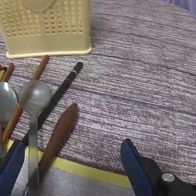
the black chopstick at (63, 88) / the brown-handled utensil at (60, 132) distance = 2.5 in
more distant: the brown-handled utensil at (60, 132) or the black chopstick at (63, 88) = The black chopstick
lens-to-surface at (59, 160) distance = 5.8 in
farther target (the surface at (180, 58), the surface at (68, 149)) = The surface at (180, 58)
